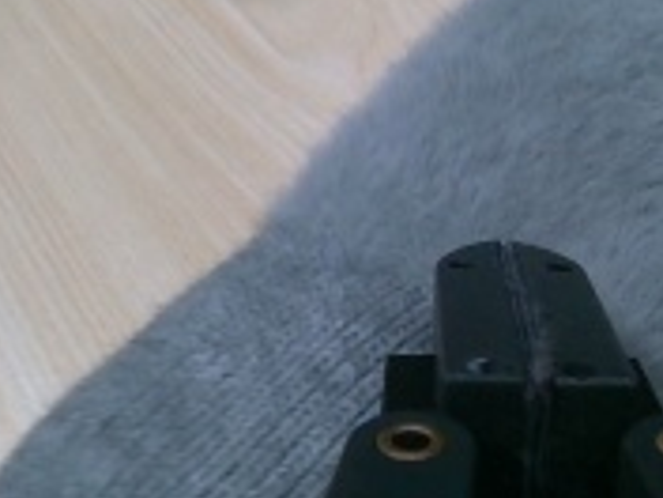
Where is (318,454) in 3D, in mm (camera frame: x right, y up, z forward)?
(-1, -26, 103)

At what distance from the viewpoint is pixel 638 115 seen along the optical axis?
0.159m

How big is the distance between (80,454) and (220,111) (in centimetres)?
11.3

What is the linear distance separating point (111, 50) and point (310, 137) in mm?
65

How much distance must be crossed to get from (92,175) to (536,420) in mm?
149

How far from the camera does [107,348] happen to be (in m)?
0.174

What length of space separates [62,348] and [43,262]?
0.024m

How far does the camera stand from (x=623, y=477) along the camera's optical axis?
7.0 cm

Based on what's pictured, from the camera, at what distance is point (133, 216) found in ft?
0.629

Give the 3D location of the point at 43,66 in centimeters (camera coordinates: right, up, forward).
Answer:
(-7.5, 4.8, 22.5)

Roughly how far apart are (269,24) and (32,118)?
0.212 ft

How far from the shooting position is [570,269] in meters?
0.107

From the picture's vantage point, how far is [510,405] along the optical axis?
3.05 inches

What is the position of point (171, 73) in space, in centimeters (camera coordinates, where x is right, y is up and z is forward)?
(-4.0, 4.5, 21.5)

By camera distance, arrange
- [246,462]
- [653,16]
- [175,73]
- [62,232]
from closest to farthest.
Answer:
[246,462] < [653,16] < [62,232] < [175,73]

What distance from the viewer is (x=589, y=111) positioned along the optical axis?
16.2 cm

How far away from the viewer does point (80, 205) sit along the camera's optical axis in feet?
0.644

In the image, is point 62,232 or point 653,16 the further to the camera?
point 62,232

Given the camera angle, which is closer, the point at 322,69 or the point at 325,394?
the point at 325,394

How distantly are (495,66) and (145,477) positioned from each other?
11.0 centimetres

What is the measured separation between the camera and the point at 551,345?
0.084 m

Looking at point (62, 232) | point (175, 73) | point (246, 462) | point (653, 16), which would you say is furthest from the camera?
point (175, 73)

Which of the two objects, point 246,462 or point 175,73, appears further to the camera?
point 175,73
